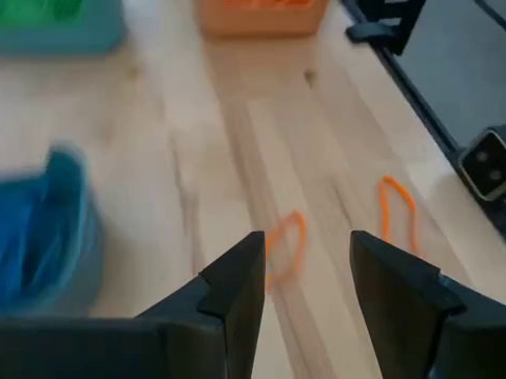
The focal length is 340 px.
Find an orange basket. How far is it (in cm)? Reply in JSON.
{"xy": [230, 17], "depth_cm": 35.1}
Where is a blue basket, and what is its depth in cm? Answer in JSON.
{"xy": [88, 36], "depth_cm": 32.2}
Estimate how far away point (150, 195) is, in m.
0.26
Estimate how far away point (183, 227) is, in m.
0.25
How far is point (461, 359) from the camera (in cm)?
5.4
